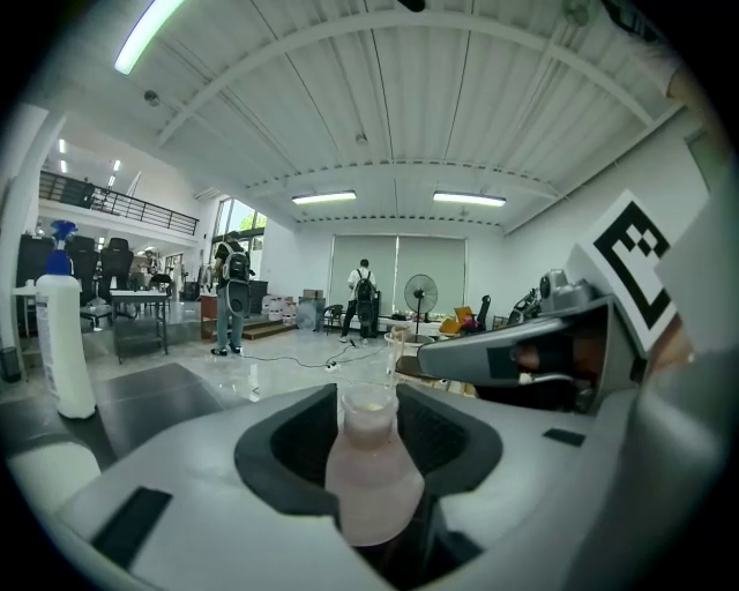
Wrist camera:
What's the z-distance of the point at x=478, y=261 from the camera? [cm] About 404.2 cm.
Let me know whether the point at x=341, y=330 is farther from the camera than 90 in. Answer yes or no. Yes.
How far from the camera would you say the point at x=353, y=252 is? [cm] About 465.6 cm.
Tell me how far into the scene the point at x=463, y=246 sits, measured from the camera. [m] About 4.181 m.
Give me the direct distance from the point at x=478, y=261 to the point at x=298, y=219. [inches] About 199.1 in.
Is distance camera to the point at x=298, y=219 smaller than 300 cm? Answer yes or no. No.
